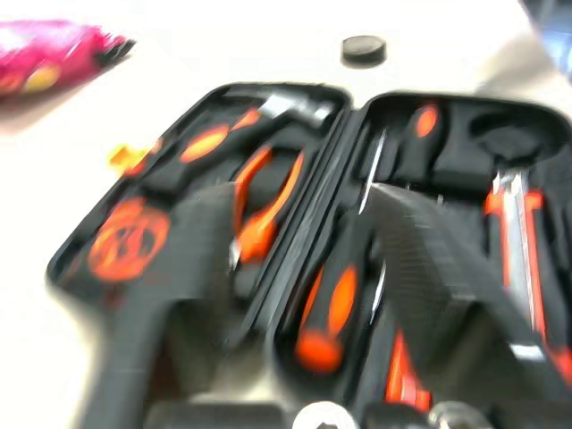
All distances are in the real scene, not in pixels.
- the spot at pixel column 106, row 247 → the spot at pixel column 362, row 121 length: 0.206 m
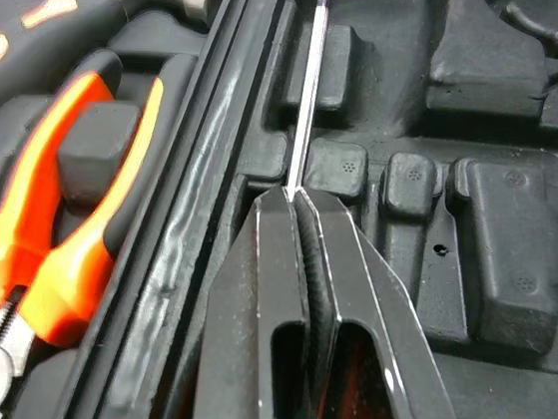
- the spot at pixel column 81, row 398 → the spot at pixel column 359, row 235 length: 0.067 m
